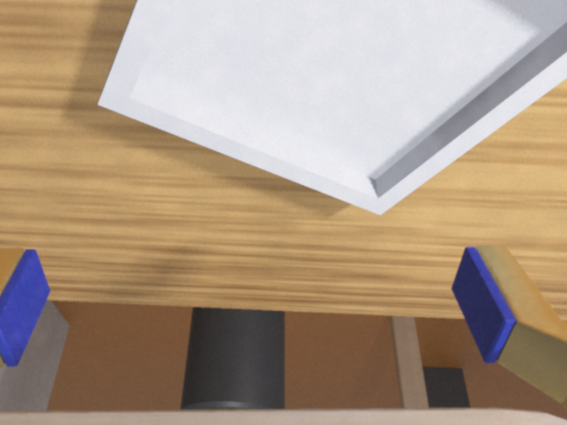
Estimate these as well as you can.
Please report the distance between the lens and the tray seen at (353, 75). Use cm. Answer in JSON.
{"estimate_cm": 14.5}

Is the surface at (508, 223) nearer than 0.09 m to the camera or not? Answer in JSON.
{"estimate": false}

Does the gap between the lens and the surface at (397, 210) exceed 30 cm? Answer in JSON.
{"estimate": false}

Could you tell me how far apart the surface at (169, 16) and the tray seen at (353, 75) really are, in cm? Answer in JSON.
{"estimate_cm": 5.4}

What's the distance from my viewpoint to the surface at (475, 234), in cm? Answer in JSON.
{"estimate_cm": 21.9}

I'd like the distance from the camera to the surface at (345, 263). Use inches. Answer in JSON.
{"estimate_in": 9.5}

